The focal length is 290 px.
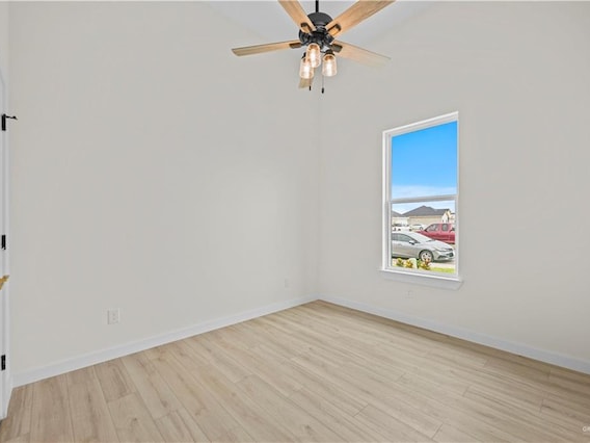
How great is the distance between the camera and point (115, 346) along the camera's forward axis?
2.67 m

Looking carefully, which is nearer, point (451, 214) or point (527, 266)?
point (527, 266)

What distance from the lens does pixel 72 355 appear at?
2.47m

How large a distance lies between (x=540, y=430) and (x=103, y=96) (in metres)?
3.99

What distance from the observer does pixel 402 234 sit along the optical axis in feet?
11.6

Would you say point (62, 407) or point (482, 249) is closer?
point (62, 407)

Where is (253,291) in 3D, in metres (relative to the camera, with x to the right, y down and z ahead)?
(-0.50, 0.88, 3.67)

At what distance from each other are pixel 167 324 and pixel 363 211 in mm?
2635

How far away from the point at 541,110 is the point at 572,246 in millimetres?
1168

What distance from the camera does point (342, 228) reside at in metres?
4.08

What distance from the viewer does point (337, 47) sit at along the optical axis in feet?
7.05

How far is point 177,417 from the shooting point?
184 centimetres

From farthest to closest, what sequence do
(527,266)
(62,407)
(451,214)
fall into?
(451,214) > (527,266) > (62,407)

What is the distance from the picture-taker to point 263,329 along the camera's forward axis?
3.27m

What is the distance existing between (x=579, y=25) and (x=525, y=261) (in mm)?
1949

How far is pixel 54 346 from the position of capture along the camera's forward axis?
240 cm

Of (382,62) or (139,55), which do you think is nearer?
(382,62)

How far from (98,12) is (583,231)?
4.43m

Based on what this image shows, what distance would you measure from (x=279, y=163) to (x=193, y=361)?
252 cm

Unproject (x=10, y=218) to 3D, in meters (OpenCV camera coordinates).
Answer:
(-2.06, -0.02, 2.21)

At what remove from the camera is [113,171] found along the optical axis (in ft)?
8.74

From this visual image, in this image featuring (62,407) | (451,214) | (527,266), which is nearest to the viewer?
(62,407)

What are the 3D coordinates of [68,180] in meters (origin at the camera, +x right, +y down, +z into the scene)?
(-1.84, -0.34, 2.46)
